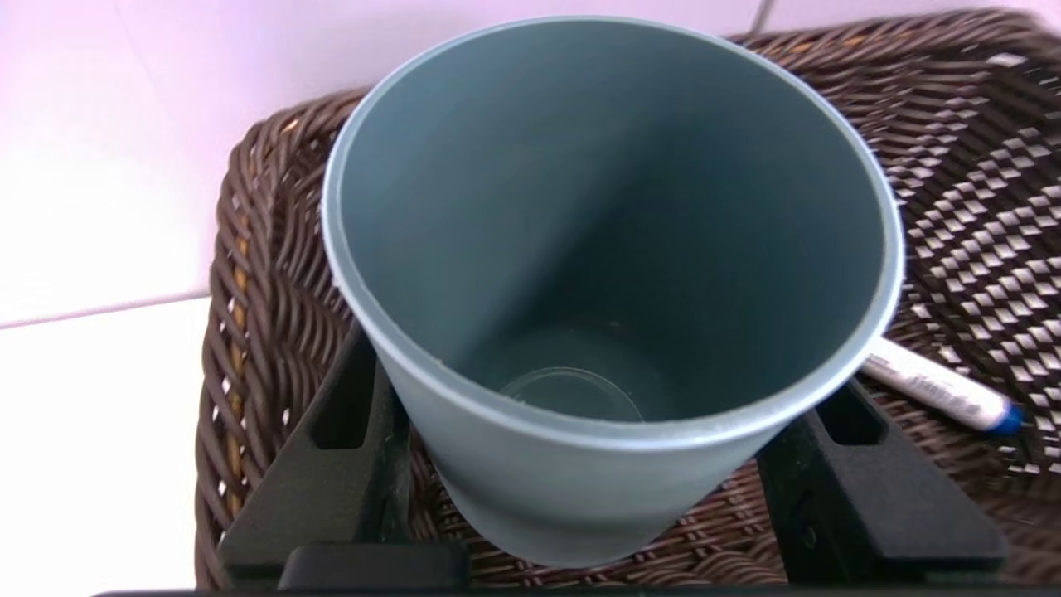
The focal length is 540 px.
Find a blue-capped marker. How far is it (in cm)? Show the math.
Location: (974, 405)
Endpoints: (935, 408), (953, 371)
Size in the image = √((953 − 935)² + (408 − 371)²) = 41 px
Real size ≈ 1.5 cm
Distance from the camera = focal length × real size / size in the image = 540 × 1.5 / 41 = 19.8 cm
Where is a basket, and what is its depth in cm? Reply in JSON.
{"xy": [941, 81], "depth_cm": 20.6}
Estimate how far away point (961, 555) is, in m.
0.056
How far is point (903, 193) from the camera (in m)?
0.239
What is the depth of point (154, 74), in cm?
16.2
